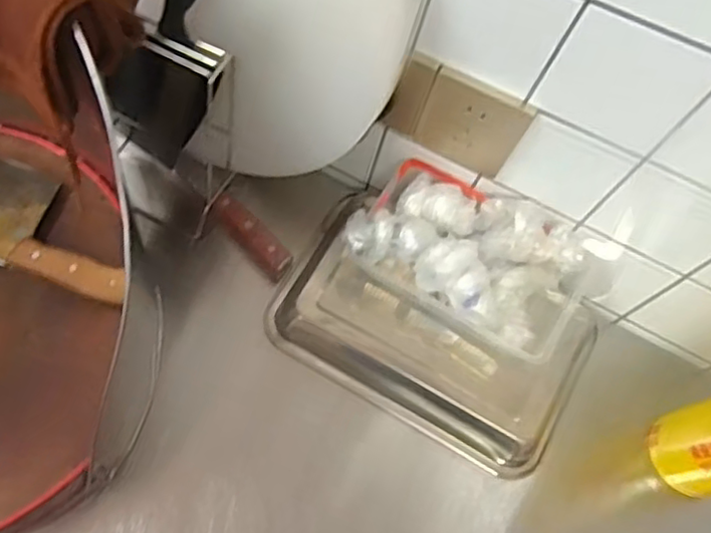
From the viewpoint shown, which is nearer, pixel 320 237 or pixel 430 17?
pixel 430 17

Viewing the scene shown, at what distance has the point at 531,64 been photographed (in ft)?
1.718

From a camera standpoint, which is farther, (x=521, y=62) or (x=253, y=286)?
(x=253, y=286)

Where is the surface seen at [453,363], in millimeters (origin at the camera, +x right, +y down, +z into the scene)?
(95, 103, 668)

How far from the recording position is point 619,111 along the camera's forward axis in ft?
1.714

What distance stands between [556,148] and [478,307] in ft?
0.478

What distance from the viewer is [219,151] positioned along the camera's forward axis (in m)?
0.662

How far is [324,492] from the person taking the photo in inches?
24.58

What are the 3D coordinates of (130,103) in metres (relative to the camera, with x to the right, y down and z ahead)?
(-0.271, -0.191, 0.739)

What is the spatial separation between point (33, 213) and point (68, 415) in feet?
0.672

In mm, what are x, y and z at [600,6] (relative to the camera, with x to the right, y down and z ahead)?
(153, -166, 467)

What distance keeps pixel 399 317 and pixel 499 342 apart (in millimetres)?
111

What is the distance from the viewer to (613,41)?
0.483 m

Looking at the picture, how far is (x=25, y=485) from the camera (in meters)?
0.491

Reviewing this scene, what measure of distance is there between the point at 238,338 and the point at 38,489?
0.370 metres

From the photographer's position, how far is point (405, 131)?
2.046ft

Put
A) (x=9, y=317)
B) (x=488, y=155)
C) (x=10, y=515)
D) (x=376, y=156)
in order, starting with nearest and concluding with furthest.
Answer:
(x=10, y=515) < (x=9, y=317) < (x=488, y=155) < (x=376, y=156)

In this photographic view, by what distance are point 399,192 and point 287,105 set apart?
0.475 feet

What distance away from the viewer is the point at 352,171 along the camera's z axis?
71.8 cm

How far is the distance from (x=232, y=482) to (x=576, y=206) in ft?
1.355

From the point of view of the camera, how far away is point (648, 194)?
739 mm

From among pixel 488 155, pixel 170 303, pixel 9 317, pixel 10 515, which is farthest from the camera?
pixel 170 303

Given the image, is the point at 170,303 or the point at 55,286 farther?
the point at 170,303
